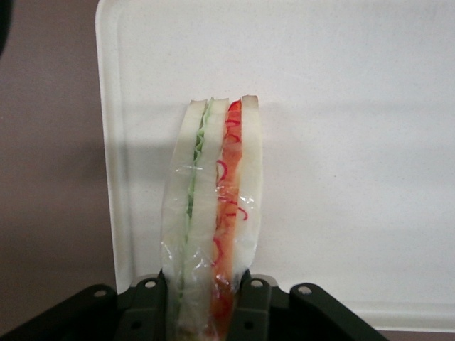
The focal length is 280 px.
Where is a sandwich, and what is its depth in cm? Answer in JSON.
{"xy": [212, 213], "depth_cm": 12.6}
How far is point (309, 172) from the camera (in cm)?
21.6
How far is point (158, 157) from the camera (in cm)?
21.7
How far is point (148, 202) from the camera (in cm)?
22.4
